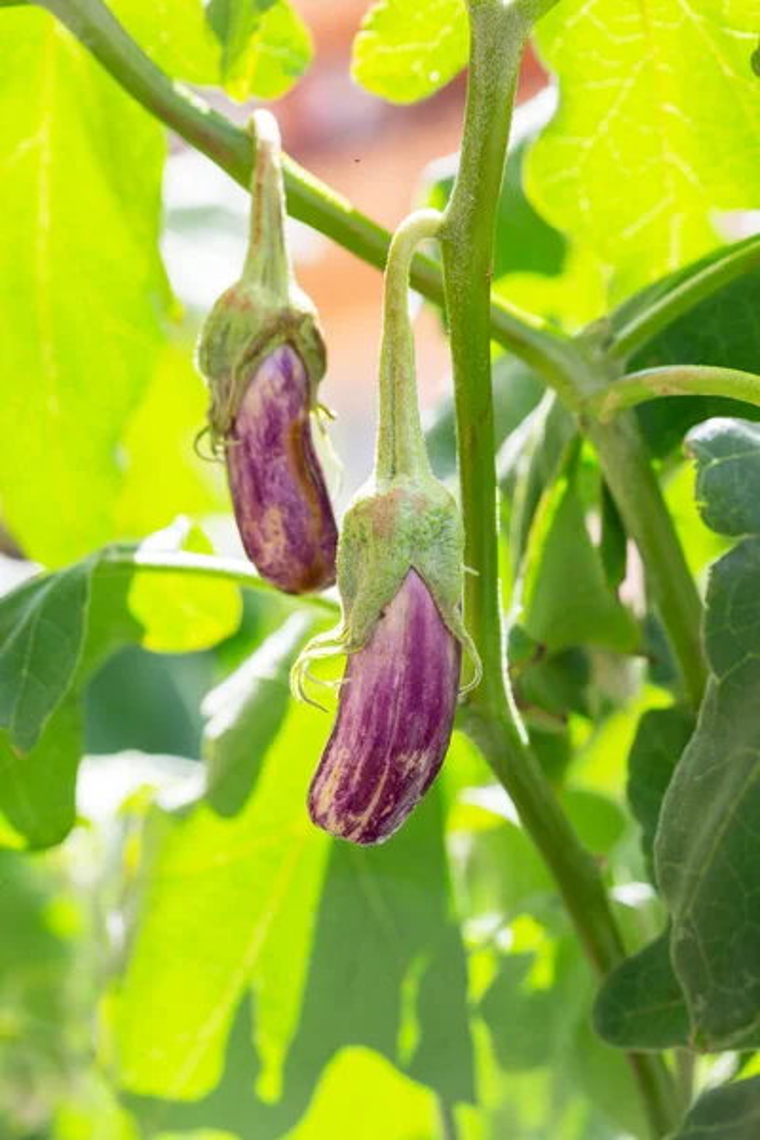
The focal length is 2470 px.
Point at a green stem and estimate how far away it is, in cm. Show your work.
Position in the image: (401, 358)
Edges: (394, 477), (409, 215)
Span in the image = √((409 − 394)² + (477 − 215)²) = 262 px
True span ≈ 5.3 cm
Distance from the camera = focal length × true span ÷ span in the image = 2470 × 5.3 ÷ 262 = 50.0 cm
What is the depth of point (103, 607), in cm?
72.4
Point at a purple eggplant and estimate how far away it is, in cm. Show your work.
Position in the image: (390, 721)
Edges: (352, 840), (426, 586)
Span in the image = √((426 − 352)² + (840 − 586)²) = 265 px
True span ≈ 5.1 cm
Distance from the camera = focal length × true span ÷ span in the image = 2470 × 5.1 ÷ 265 = 47.5 cm
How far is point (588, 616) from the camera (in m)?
0.657
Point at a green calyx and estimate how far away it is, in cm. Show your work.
Position in the image: (396, 493)
Edges: (304, 698), (418, 211)
Span in the image = √((418 − 304)² + (698 − 211)²) = 500 px
True span ≈ 10.0 cm
Distance from the camera = focal length × true span ÷ span in the image = 2470 × 10.0 ÷ 500 = 49.4 cm
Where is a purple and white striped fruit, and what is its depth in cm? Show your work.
Position in the image: (390, 605)
Edges: (379, 838), (424, 211)
Span in the image = √((424 − 379)² + (838 − 211)²) = 629 px
True span ≈ 12.3 cm
Distance from the camera = focal length × true span ÷ span in the image = 2470 × 12.3 ÷ 629 = 48.3 cm
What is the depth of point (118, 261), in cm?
72.0
